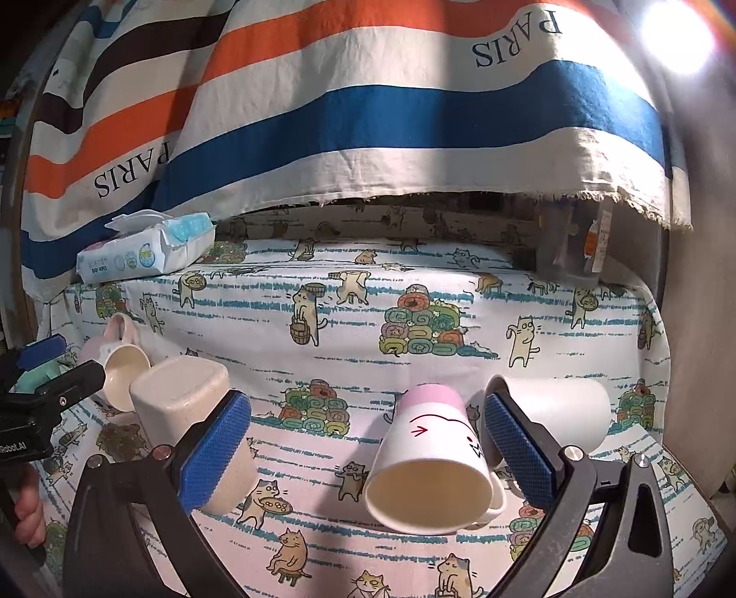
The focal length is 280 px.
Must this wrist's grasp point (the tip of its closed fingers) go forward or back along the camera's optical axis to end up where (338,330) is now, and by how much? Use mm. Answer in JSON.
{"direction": "forward", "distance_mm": 113}

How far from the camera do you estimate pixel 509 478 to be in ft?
0.621

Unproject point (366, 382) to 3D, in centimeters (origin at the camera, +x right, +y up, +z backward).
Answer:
(-0.1, -6.6, -25.7)

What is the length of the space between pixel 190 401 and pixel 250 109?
29.3cm

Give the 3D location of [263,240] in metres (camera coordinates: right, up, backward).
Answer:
(-0.135, 0.090, -0.340)

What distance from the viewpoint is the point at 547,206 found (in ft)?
0.702

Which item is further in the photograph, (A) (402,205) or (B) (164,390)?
(A) (402,205)

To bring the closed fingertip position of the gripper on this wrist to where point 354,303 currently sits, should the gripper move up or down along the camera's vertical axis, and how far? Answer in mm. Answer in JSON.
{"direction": "up", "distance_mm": 42}

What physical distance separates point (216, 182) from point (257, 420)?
0.282 m

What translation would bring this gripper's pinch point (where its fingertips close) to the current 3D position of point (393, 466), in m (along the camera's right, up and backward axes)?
(0.013, -0.048, -0.007)

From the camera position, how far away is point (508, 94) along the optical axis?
0.611 feet

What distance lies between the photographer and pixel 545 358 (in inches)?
9.31

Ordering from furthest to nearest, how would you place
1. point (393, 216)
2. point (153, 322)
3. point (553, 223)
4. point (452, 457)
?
point (393, 216) > point (153, 322) > point (553, 223) > point (452, 457)

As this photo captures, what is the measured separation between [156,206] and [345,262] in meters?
0.290

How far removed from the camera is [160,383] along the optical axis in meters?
0.143

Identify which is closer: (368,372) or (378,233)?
(368,372)

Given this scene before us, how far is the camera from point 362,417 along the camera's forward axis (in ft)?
0.876

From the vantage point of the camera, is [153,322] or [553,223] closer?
[553,223]

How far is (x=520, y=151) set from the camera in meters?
0.201

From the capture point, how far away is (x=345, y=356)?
0.818ft

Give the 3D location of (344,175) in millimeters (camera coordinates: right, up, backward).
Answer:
(-21, 122, -235)

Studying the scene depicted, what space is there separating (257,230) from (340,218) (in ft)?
0.400

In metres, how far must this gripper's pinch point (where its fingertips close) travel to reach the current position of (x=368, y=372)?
0.126

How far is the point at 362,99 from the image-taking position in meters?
0.204

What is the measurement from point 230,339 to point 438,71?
1.112 ft

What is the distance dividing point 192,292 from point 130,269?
0.326 ft

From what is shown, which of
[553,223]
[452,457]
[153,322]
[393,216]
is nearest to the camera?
[452,457]
